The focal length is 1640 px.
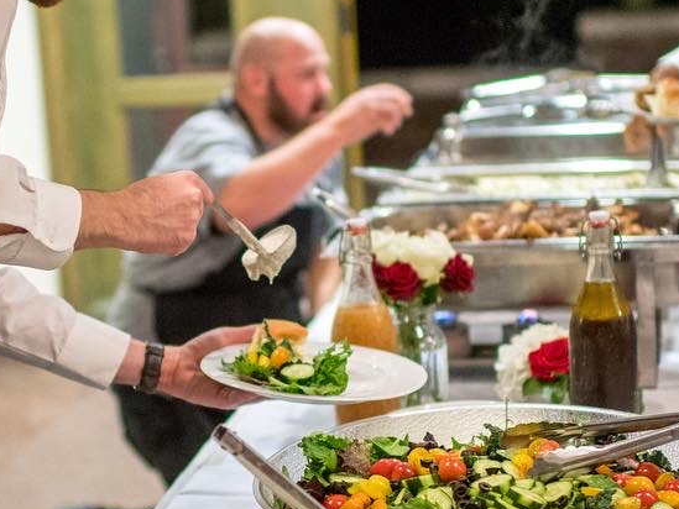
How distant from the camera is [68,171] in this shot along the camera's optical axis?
5.51m

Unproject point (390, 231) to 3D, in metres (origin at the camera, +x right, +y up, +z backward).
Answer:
(0.07, 0.03, -2.35)

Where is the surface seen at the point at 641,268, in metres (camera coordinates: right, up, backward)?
(0.38, -0.02, -2.11)

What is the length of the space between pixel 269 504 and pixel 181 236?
0.25m

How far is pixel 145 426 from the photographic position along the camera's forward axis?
2.85 metres

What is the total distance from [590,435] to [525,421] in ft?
0.24

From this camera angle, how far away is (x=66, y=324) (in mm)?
1657

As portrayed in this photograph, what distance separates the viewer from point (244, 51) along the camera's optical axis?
300 centimetres

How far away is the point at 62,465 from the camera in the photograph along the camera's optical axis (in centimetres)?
413

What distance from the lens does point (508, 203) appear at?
2.56m

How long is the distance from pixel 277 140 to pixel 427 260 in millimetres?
1059

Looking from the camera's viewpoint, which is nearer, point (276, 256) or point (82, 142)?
point (276, 256)

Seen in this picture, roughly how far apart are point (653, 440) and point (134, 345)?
55cm

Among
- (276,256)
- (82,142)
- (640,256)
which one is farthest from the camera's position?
(82,142)

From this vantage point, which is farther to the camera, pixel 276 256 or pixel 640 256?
pixel 640 256

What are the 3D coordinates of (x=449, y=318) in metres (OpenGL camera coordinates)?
(0.15, -0.09, -2.29)

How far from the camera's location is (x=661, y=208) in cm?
247

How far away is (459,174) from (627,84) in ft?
4.01

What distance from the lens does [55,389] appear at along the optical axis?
4.93 m

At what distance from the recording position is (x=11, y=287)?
165 cm

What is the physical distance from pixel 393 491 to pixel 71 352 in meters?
0.42

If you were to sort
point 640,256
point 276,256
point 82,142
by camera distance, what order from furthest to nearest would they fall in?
1. point 82,142
2. point 640,256
3. point 276,256
